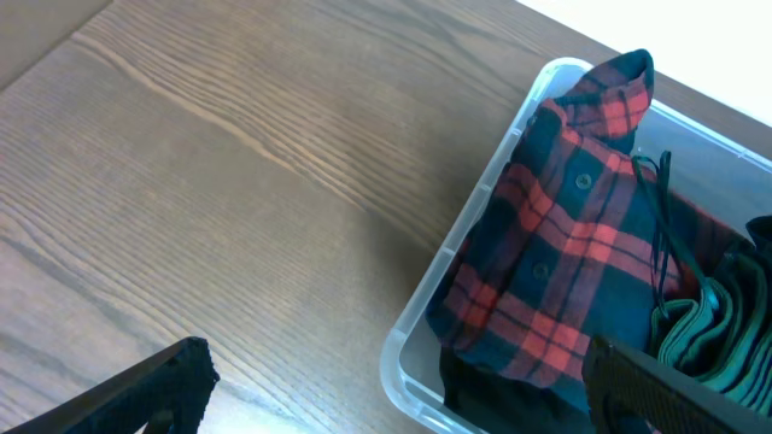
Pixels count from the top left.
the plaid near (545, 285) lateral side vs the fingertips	right
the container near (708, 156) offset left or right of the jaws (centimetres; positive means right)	23.9
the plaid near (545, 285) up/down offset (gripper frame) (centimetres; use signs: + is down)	7.3
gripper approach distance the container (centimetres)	21.0
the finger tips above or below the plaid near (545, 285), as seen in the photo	below
